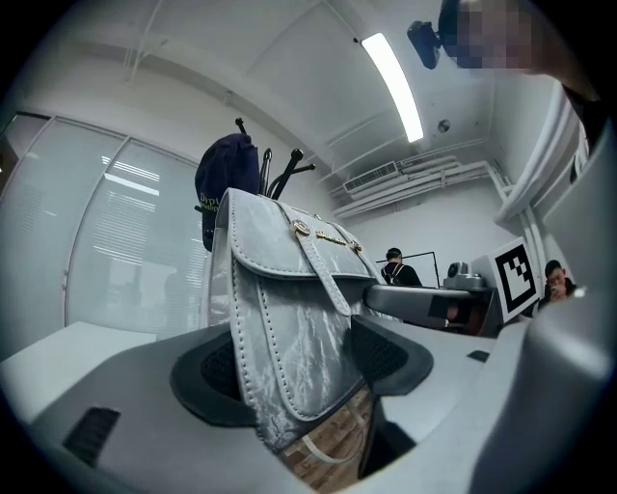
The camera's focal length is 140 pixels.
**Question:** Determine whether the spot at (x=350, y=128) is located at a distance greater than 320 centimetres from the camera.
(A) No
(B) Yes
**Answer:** (A)

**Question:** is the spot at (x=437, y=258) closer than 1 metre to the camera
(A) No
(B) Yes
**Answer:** (A)

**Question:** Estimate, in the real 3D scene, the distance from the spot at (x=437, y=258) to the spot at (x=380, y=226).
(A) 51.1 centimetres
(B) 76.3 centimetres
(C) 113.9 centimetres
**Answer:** (C)

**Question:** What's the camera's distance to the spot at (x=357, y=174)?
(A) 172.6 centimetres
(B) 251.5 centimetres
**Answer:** (B)

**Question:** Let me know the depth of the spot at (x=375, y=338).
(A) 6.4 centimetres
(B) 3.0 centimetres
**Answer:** (A)

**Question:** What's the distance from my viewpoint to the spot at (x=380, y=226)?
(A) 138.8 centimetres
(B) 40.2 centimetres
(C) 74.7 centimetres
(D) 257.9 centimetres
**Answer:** (D)

